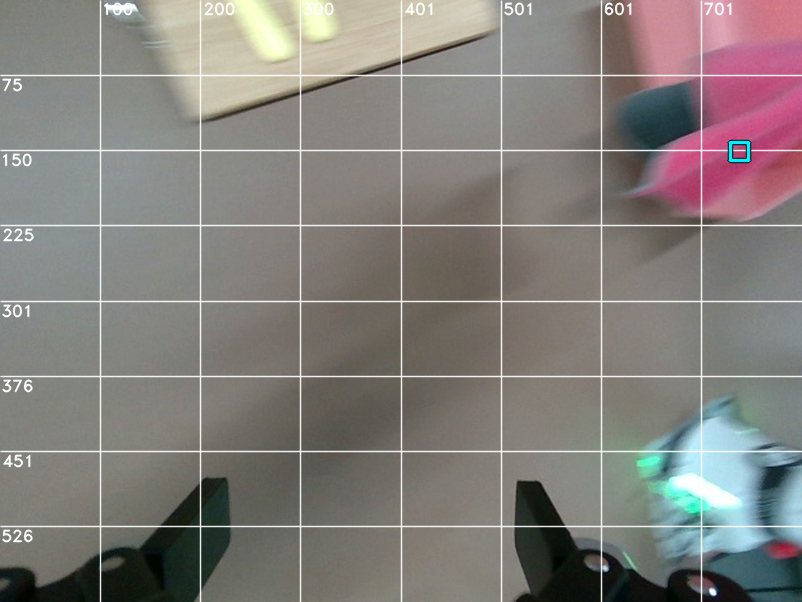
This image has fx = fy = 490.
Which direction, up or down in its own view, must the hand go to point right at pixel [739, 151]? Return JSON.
{"value": "up"}
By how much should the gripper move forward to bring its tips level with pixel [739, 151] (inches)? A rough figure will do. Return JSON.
{"value_in": 8}
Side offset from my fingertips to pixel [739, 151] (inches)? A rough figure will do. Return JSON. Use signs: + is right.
{"right_in": 10}
